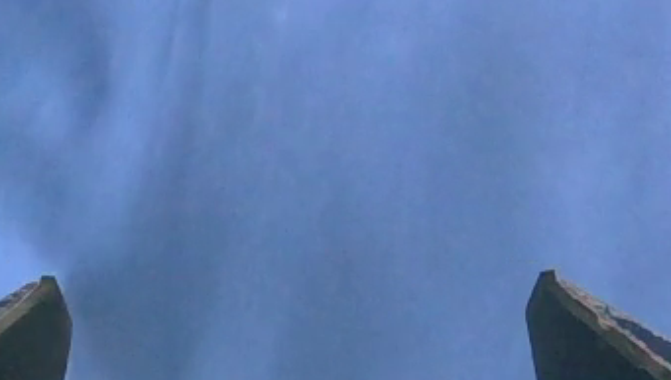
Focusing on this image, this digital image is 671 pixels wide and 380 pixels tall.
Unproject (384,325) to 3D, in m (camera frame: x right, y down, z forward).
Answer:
(0.011, 0.030, 0.186)

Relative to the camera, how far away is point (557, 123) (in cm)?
19.6

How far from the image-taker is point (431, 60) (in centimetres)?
19.2

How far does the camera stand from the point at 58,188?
0.177 m

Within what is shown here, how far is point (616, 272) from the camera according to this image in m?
0.195

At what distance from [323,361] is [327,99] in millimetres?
57

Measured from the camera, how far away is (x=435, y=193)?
0.623ft

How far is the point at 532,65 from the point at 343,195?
0.053 metres

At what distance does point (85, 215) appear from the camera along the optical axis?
177 millimetres

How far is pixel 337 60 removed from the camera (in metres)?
0.188

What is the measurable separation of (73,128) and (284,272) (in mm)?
54

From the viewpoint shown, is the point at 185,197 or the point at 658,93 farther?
the point at 658,93

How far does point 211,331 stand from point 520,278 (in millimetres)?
70

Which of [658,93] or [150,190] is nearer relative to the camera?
[150,190]

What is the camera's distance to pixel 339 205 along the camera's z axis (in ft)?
0.609

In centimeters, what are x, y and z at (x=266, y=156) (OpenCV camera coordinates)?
(-1.5, -0.7, 18.4)

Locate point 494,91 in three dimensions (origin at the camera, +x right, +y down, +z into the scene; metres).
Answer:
(0.036, -0.022, 0.194)

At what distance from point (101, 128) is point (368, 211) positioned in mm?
60

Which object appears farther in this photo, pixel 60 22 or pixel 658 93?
pixel 658 93

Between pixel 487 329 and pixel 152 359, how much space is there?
7.3 cm

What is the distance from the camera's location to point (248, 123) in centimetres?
18.4
